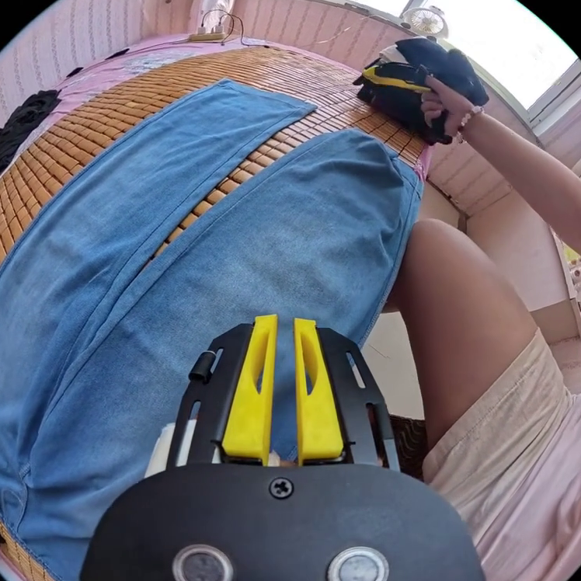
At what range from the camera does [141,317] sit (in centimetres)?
16.8

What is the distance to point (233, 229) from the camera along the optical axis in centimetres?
22.2

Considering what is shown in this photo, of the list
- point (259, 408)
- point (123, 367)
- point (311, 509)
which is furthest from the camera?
point (123, 367)

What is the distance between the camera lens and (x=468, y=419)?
0.504 ft

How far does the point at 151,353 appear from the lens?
0.159m

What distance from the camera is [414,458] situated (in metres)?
0.225

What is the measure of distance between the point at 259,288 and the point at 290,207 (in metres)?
0.111

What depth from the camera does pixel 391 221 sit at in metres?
0.295

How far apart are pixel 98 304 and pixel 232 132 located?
303 millimetres

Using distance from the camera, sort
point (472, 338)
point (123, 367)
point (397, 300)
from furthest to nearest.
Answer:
point (397, 300), point (472, 338), point (123, 367)

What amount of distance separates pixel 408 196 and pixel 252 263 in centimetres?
31.9

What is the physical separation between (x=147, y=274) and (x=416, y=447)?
408 mm

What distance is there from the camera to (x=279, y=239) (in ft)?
0.750

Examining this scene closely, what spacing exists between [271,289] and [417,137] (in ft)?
2.064

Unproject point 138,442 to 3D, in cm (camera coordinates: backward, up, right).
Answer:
(-12.9, -12.4, -13.1)

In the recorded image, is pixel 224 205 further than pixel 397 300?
No

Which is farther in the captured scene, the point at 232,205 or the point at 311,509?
the point at 232,205

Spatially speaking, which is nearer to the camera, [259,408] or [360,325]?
[259,408]

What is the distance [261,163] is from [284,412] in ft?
0.991

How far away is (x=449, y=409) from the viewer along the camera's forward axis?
0.612ft

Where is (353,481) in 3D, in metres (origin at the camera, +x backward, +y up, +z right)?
(-0.041, -0.049, 0.017)

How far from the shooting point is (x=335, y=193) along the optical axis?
280 mm

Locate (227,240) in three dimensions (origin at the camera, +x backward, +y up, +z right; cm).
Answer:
(-21.5, 5.2, -6.4)
